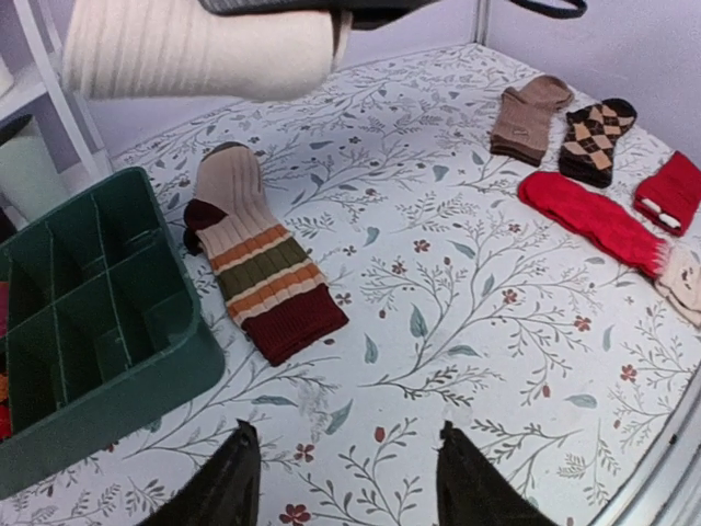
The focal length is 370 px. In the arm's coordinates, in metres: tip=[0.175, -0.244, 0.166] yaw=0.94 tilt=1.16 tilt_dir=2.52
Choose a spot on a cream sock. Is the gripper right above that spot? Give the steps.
Cream sock: at (129, 48)
Spot straight below the gripper: (353, 493)
Error right in the picture ≈ -0.057 m
Error up in the picture ≈ 0.071 m
Picture right, in the arm's axes = (cos(yaw), sin(yaw)) = (cos(0.94), sin(0.94)) = (0.590, 0.808)
Picture up, in the arm's axes = (-sin(yaw), cos(yaw)) = (-0.808, 0.590)
Move = error right × picture right + error up × picture up = -0.057 × (0.590, 0.808) + 0.071 × (-0.808, 0.590) = (-0.091, -0.004) m
Goal = tip + move = (0.175, -0.244) + (-0.091, -0.004) = (0.084, -0.248) m
Length of the move = √((-0.091)² + (-0.004)²) = 0.091 m
Lined up (within 0.02 m)? 0.091 ≥ 0.02, so no
